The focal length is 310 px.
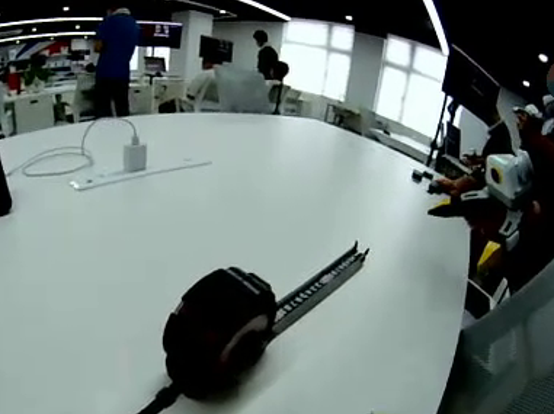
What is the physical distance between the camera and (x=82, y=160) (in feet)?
1.887

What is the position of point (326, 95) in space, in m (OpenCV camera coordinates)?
(1.042, -2.177, 5.727)

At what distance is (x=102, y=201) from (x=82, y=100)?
3082 mm

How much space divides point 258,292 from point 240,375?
0.084m

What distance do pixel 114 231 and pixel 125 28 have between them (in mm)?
2962

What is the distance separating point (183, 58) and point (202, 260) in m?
6.585

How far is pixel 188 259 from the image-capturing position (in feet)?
1.112

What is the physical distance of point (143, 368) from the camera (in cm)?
19.6

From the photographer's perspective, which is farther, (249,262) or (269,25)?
(269,25)

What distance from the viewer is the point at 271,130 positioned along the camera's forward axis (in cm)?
127.0

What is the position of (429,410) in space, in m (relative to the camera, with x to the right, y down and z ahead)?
(0.163, 0.177, 0.226)

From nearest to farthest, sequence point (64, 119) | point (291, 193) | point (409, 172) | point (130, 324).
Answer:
point (130, 324) → point (291, 193) → point (409, 172) → point (64, 119)

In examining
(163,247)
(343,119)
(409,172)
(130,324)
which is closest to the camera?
(130,324)

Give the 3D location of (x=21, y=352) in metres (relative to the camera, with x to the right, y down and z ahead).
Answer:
(-0.202, 0.111, 0.164)

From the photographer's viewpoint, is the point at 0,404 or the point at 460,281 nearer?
the point at 0,404

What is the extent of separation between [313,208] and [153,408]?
452 mm

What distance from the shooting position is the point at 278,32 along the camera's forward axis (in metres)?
5.944

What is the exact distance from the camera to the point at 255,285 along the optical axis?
19.5 centimetres

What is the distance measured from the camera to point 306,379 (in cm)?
23.0

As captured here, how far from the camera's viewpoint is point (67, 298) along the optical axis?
9.20 inches

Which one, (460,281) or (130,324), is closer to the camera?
(130,324)

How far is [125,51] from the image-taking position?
2515mm

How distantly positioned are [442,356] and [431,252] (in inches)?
11.38
